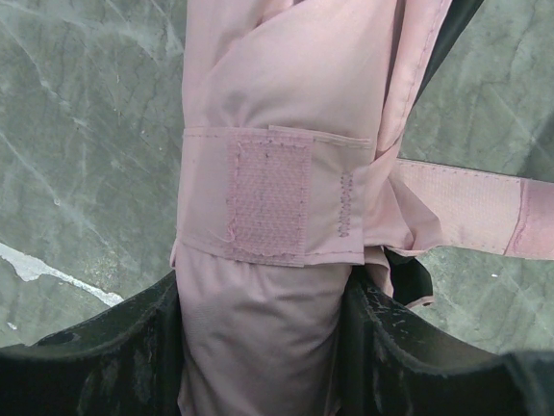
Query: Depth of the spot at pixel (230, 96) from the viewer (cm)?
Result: around 9.0 centimetres
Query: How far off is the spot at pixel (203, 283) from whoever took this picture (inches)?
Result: around 3.9 inches
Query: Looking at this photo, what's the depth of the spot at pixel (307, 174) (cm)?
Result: around 9.1 centimetres
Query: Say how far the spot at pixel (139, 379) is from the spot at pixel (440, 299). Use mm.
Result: around 118 millimetres
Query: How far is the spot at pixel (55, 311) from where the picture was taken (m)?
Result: around 0.160 metres
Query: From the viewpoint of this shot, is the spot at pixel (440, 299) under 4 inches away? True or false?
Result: false
